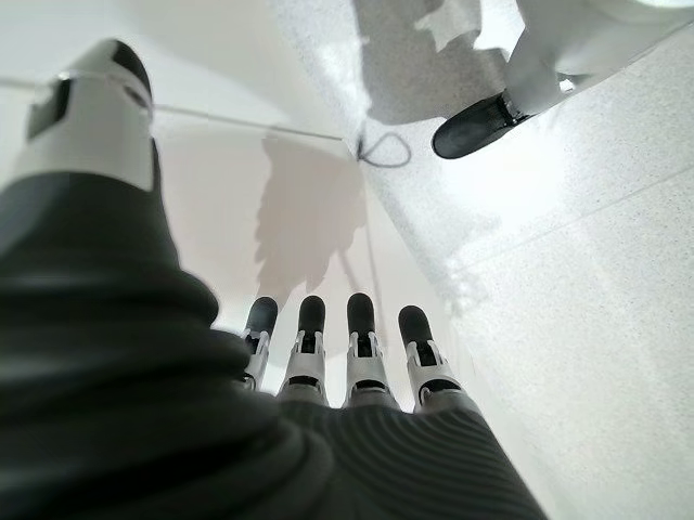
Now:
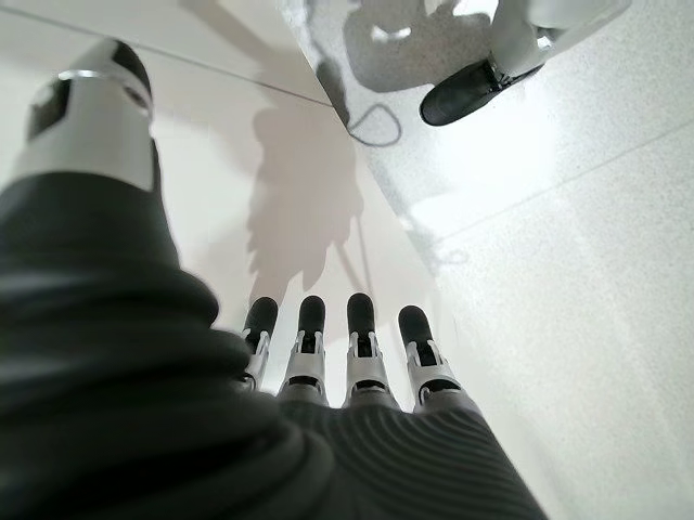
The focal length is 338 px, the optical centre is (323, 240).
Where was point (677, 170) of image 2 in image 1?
out of view
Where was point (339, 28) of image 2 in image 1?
[350, 65]
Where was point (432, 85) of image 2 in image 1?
[443, 118]
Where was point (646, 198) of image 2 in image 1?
[670, 234]
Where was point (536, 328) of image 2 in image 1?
[557, 367]
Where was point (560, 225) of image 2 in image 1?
[579, 260]
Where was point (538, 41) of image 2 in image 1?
[560, 85]
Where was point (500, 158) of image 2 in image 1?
[515, 191]
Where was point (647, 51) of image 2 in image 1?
[666, 85]
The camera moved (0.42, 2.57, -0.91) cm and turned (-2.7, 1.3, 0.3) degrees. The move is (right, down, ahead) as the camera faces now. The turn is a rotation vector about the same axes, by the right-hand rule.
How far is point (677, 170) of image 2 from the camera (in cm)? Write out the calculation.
Match in image 1: out of view, so can't triangulate
Depth ≈ 47.5 cm
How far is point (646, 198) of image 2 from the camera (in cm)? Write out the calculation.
Match in image 1: (670, 234)
Lens distortion: too large to triangulate
Depth ≈ 49.3 cm
